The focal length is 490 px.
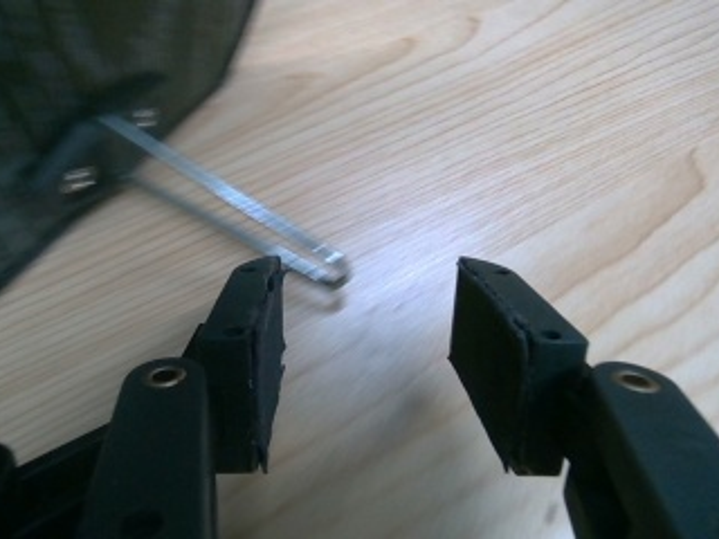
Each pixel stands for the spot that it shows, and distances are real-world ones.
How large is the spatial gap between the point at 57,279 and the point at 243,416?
78mm

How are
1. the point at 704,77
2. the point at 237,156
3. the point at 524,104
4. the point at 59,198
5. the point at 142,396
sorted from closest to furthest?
the point at 142,396 < the point at 59,198 < the point at 237,156 < the point at 524,104 < the point at 704,77

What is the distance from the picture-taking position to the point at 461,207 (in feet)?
0.489

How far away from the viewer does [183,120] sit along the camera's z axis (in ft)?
0.488

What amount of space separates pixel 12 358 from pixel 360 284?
0.086m

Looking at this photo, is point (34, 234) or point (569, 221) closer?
point (34, 234)

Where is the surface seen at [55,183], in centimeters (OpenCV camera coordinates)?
(-6.9, -2.0, 10.5)

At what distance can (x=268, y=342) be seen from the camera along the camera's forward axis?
0.082 metres

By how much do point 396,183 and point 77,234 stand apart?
9.3 centimetres

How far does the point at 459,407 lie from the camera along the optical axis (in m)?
0.116

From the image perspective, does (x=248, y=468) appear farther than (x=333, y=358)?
No

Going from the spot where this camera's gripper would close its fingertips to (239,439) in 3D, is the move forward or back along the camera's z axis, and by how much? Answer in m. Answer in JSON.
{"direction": "back", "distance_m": 0.040}

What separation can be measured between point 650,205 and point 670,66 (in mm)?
80

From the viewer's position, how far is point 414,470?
0.108m

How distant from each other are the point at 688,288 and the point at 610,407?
0.102m

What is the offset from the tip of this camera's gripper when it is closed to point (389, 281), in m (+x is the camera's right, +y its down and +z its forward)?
(0.007, -0.004, 0.018)

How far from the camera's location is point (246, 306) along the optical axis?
0.080 meters

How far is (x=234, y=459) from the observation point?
0.075m

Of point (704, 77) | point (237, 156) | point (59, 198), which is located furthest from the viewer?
point (704, 77)

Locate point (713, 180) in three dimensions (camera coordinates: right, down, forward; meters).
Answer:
(0.116, -0.029, 0.169)

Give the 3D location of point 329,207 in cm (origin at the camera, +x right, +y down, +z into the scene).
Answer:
(-0.9, -1.8, 14.3)

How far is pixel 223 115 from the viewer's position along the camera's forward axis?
0.516ft

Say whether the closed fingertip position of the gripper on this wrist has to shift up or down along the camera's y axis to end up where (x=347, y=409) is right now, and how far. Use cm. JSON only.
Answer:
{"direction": "down", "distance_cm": 2.5}

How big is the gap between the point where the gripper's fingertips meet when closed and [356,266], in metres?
0.021

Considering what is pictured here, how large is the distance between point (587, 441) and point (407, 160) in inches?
4.21

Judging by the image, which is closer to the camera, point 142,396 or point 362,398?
point 142,396

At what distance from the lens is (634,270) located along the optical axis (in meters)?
0.145
